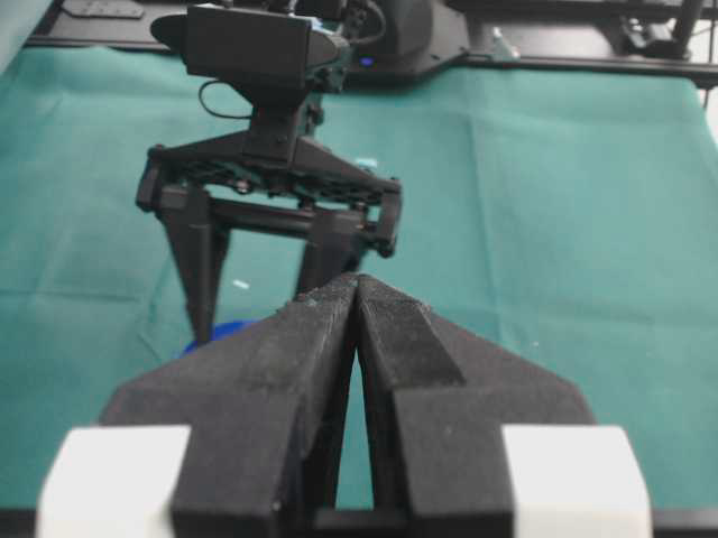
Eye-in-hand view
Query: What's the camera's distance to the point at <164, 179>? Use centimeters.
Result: around 34.7 cm
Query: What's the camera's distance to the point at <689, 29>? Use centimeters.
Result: around 74.7 cm
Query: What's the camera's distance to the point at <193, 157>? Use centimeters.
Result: around 33.8 cm
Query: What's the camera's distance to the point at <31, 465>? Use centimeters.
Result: around 39.5 cm
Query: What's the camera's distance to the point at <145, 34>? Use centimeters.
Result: around 73.5 cm
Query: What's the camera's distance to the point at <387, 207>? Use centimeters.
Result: around 33.6 cm
